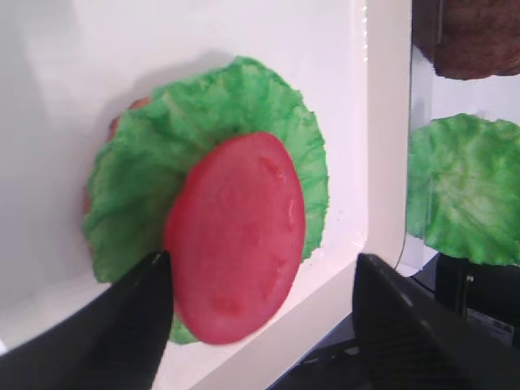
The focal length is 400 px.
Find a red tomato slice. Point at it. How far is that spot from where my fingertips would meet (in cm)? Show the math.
Where the fingertips would meet: pixel (264, 268), depth ≈ 12.1 cm
Red tomato slice: pixel (236, 227), depth ≈ 12.8 cm
Ahead = object depth - fingertip depth = 12.8 - 12.1 = 0.7 cm
Right of the fingertips ≈ -0.9 cm
Down from the fingertips ≈ -1.2 cm
Distance = √(ahead² + right² + down²) = √(0.7² + (-0.9)² + (-1.2)²) = 1.7 cm
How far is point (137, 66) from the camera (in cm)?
14.6
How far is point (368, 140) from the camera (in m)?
0.260
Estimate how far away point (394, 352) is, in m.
0.090
